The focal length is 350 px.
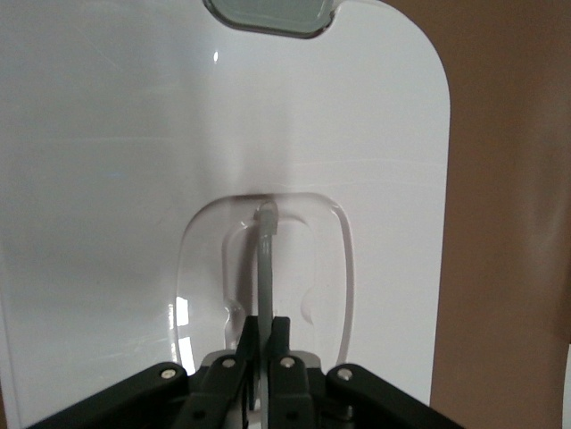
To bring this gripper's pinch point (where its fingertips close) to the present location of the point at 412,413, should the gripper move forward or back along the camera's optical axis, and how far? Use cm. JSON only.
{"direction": "back", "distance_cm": 7.2}

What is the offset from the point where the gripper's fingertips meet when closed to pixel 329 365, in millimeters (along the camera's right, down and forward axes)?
(40, 43, 83)

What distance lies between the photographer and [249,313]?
19.9cm

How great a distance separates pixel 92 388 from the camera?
183mm

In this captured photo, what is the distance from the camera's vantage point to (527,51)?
1.366ft

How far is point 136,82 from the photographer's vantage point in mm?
167

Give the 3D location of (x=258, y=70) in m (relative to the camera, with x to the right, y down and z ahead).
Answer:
(-0.016, -0.079, 0.184)

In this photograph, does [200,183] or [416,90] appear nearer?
[200,183]

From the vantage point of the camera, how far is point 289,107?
197 millimetres

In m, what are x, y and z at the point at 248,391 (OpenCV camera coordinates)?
(-0.015, 0.064, 0.127)

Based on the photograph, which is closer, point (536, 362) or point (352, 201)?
point (352, 201)

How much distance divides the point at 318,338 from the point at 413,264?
0.087m

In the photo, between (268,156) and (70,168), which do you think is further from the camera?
(268,156)

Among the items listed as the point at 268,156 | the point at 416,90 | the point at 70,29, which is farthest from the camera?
the point at 416,90

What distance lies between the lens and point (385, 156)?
0.754ft

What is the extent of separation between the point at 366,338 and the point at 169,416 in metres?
0.172

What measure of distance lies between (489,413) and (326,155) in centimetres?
48.7

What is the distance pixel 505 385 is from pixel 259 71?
1.772 ft

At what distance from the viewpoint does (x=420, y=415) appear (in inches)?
3.62

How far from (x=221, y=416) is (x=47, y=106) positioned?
0.154 metres

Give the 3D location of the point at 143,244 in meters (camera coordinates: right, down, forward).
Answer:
(-0.076, 0.014, 0.181)

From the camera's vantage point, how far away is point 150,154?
0.577 ft

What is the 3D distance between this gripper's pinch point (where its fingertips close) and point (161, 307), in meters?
0.065

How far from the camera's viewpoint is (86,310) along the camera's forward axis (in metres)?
0.175

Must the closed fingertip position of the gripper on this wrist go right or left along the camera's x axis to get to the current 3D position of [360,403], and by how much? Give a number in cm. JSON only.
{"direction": "right", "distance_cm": 3.1}

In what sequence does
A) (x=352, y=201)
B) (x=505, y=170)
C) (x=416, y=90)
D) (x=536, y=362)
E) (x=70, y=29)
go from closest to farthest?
1. (x=70, y=29)
2. (x=352, y=201)
3. (x=416, y=90)
4. (x=505, y=170)
5. (x=536, y=362)

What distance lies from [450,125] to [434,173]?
0.623 feet
